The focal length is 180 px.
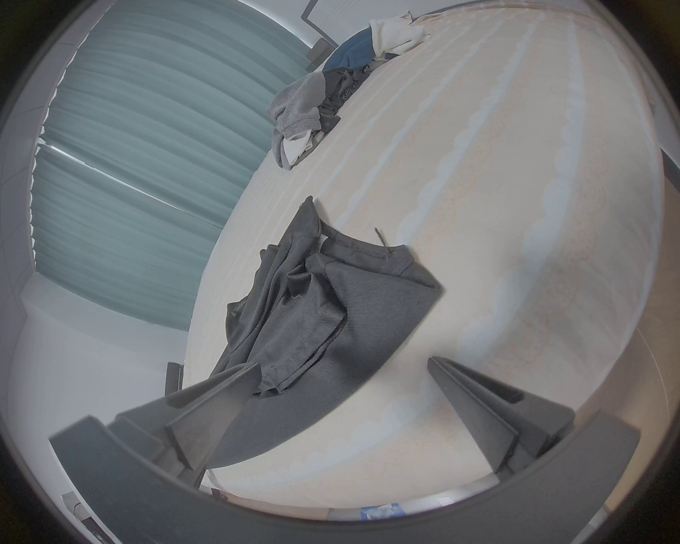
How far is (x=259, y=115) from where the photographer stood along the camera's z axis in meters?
1.037

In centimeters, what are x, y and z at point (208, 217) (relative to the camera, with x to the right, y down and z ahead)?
(-112.6, -46.7, 133.4)

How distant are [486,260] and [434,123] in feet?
0.491

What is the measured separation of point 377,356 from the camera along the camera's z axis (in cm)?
10.8

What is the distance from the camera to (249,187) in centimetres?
92.5

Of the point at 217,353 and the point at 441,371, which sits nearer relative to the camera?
the point at 441,371

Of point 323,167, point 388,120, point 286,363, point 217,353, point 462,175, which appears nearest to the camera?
point 462,175

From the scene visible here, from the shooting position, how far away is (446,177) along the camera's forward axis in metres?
0.112

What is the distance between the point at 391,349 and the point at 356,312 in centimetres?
3.3

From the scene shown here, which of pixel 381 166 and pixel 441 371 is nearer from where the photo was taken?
pixel 441 371

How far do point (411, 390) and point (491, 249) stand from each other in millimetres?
88

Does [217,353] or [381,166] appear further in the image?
[217,353]

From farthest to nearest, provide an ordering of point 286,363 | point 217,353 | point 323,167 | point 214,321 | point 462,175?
point 214,321
point 217,353
point 323,167
point 286,363
point 462,175

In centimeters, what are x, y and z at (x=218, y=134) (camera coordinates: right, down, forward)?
(-88.6, -100.9, 98.5)

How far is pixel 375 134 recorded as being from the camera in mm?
198

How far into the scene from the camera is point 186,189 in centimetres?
110.6

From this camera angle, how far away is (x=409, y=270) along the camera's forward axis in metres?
0.110

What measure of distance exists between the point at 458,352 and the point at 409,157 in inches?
6.32

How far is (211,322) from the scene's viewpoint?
0.498 m

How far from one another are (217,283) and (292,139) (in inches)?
21.74

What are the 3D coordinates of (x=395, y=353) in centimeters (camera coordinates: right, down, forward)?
(3.4, 4.9, 10.2)

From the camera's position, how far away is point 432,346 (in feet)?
0.291

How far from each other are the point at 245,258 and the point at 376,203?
35.3 centimetres
